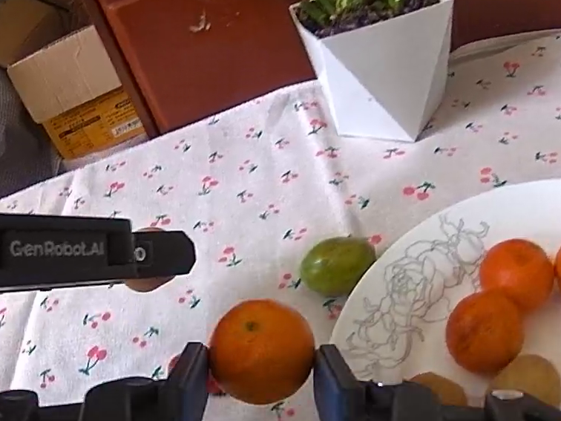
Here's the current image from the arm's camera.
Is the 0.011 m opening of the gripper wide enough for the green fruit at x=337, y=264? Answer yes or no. No.
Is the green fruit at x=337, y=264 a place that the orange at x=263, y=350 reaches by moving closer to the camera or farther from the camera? Farther.
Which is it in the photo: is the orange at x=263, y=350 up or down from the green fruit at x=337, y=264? Down.
